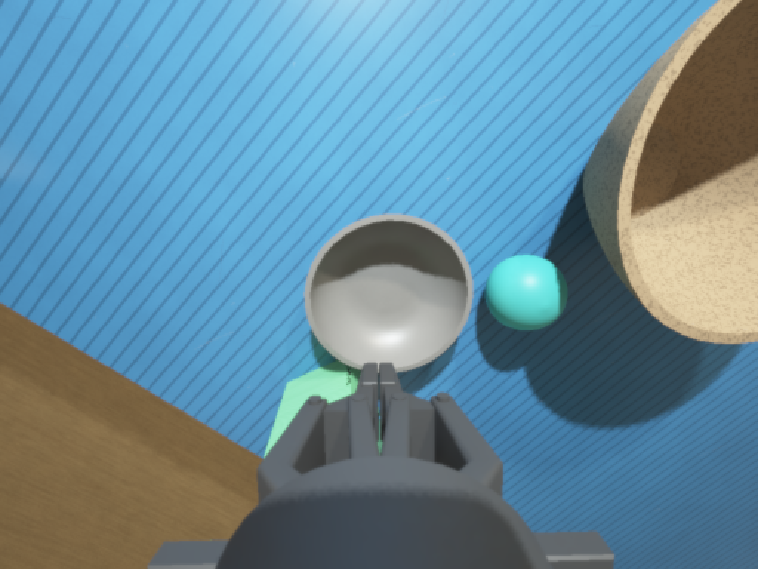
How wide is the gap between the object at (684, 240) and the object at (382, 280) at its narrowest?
58 mm

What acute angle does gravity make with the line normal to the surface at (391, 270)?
0 degrees

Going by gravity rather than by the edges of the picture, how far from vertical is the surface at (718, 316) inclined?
21 degrees

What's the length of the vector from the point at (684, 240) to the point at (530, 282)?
97 mm

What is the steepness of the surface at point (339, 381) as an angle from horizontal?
90 degrees

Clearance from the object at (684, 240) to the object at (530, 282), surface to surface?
21 mm

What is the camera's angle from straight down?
19 degrees

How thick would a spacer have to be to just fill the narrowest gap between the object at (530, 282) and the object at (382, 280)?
11 mm

